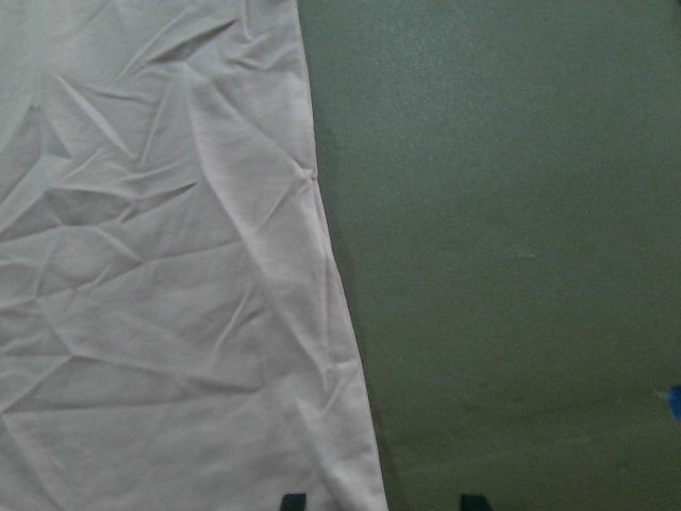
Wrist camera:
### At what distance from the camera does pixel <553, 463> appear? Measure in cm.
15.3

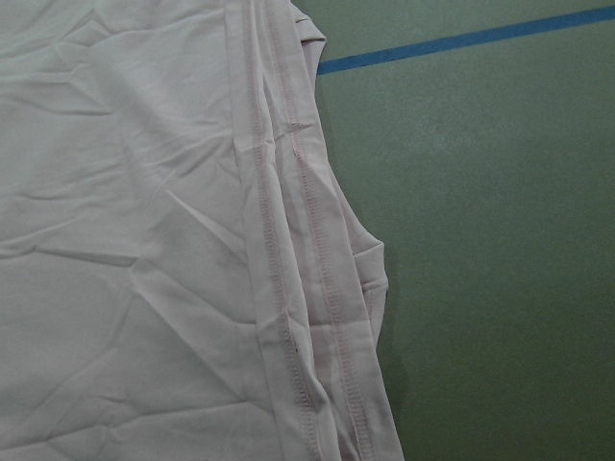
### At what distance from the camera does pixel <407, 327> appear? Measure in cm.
23.1

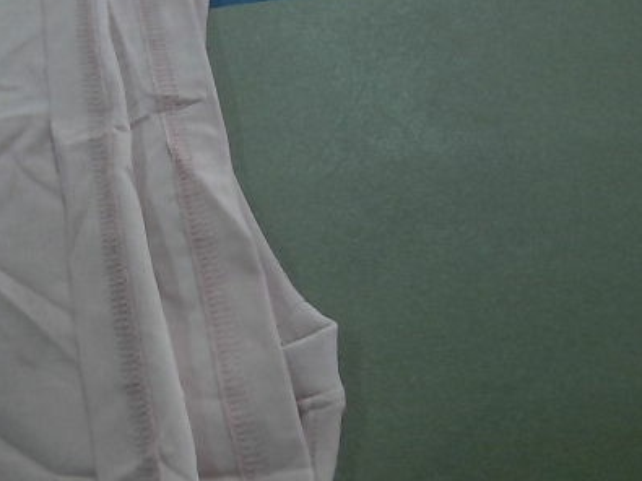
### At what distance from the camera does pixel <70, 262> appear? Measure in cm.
22.9

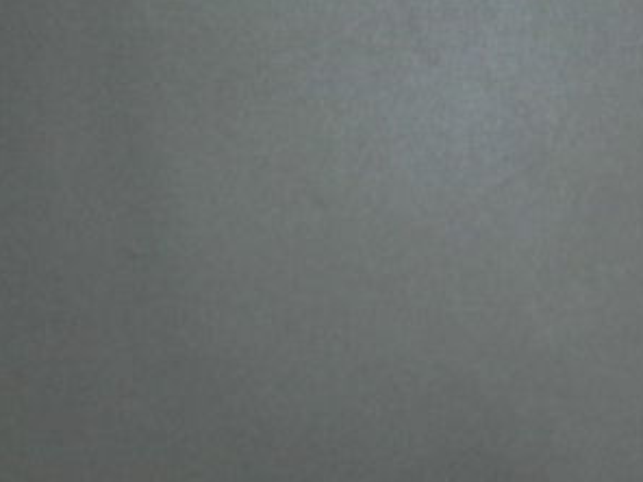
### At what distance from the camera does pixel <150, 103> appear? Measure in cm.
26.8

